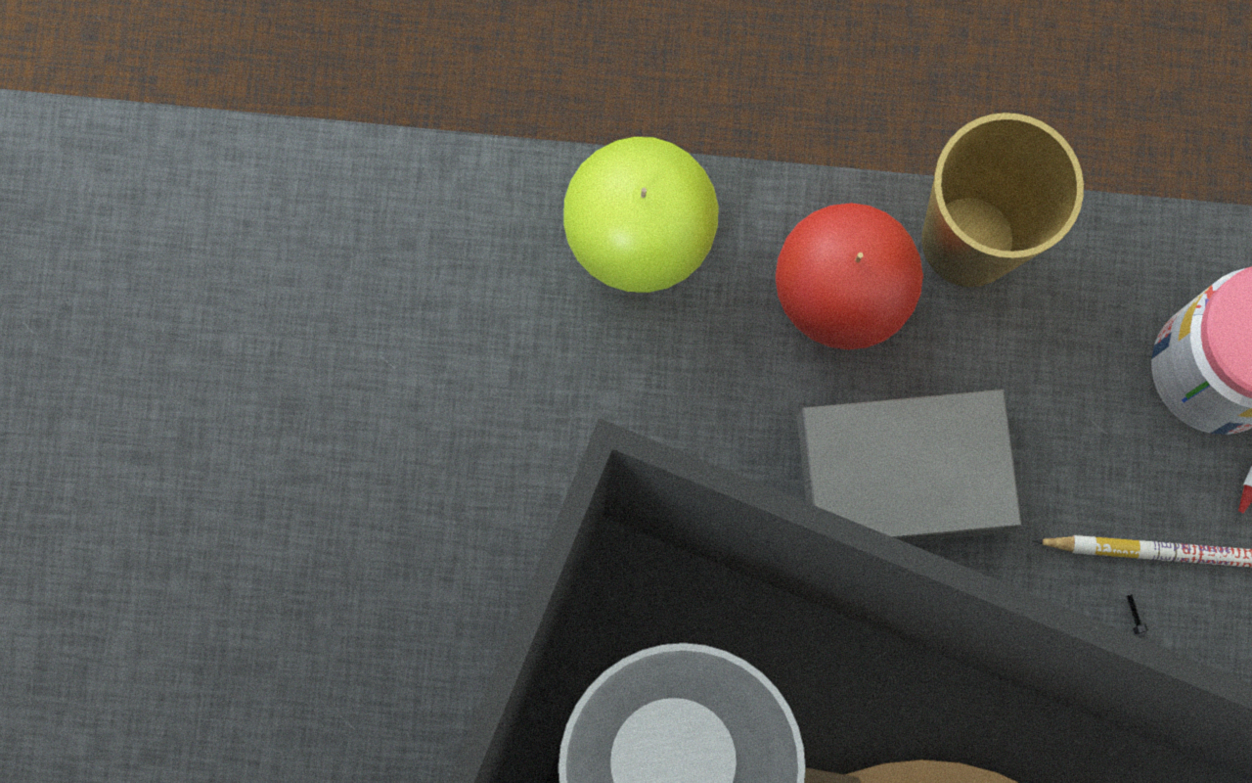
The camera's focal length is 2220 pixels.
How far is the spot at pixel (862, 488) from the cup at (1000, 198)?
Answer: Looks like 16.8 centimetres.
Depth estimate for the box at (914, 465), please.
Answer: It's about 108.2 centimetres away.
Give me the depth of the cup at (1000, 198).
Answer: I'd estimate 112.1 centimetres.
